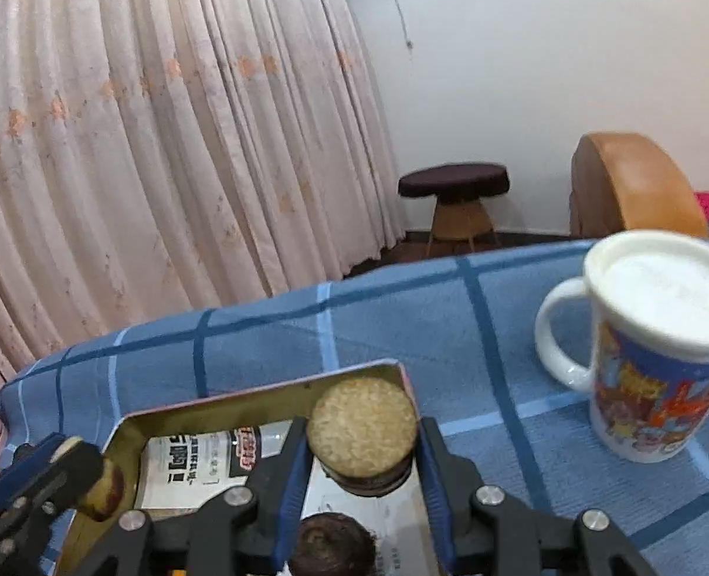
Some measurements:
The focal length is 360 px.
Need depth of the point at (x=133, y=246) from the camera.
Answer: 105.5 cm
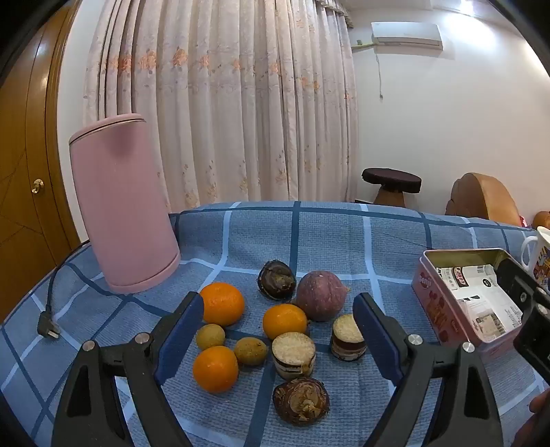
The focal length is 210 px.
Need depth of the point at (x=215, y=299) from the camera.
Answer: 18.5 cm
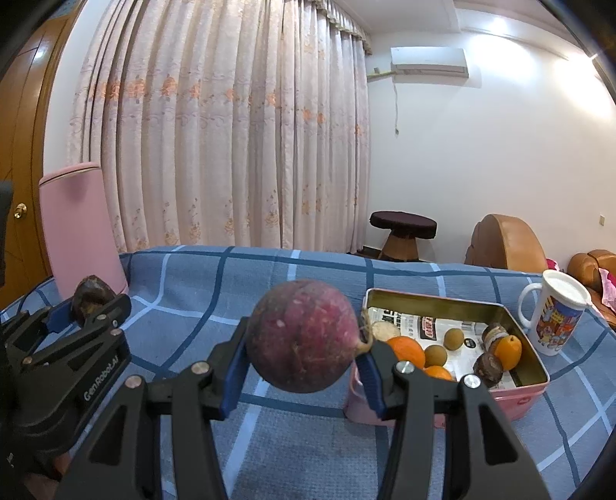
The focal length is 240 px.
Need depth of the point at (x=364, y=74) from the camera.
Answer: 177.2 cm
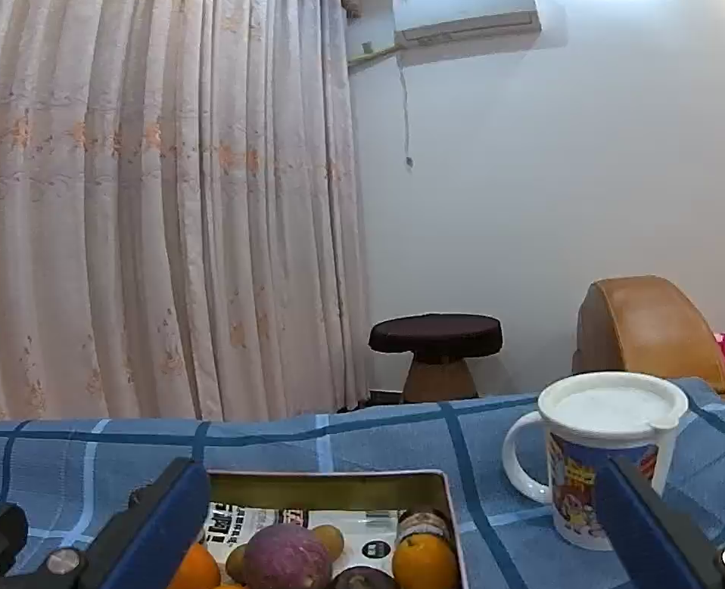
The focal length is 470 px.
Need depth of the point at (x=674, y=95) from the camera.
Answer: 185.1 cm
